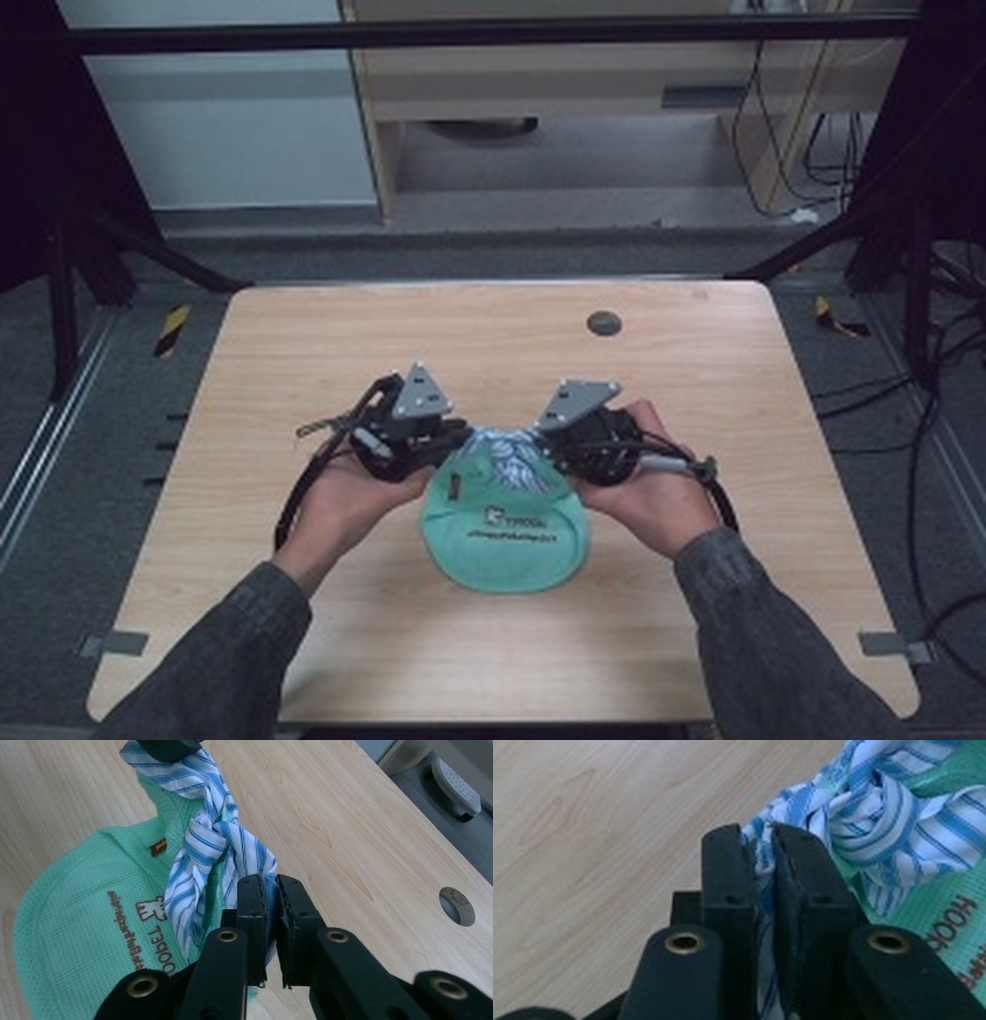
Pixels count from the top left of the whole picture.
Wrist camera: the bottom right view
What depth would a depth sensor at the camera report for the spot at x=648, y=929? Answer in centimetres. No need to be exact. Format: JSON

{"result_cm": 23}

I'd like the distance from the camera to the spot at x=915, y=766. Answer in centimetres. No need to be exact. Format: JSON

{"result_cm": 14}

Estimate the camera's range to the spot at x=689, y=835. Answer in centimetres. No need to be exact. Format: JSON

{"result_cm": 25}

